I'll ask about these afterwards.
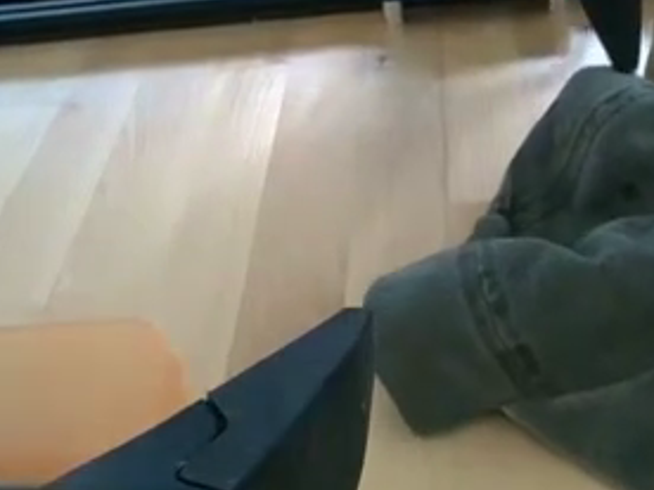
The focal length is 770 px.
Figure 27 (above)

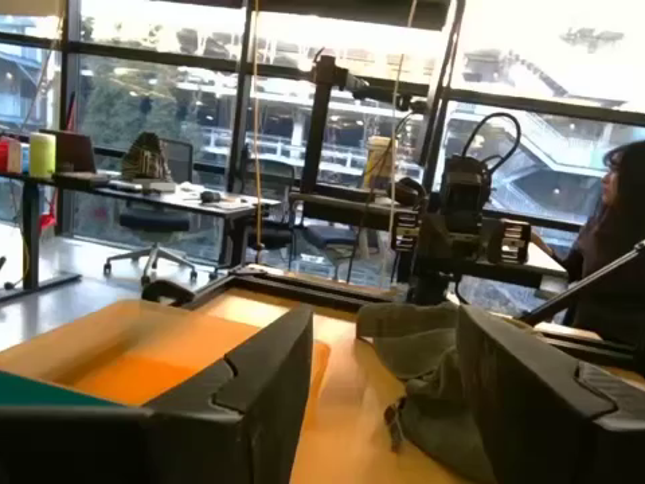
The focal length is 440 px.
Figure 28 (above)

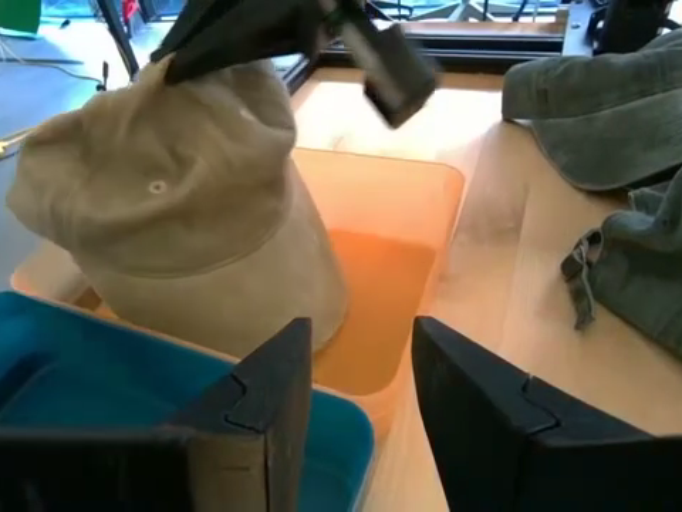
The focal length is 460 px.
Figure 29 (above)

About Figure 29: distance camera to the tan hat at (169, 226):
8.8 inches
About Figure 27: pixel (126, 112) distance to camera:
18.9 inches
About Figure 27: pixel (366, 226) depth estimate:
14.8 inches
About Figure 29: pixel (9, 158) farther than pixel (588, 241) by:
82.0 inches
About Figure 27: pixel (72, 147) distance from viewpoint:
18.3 inches
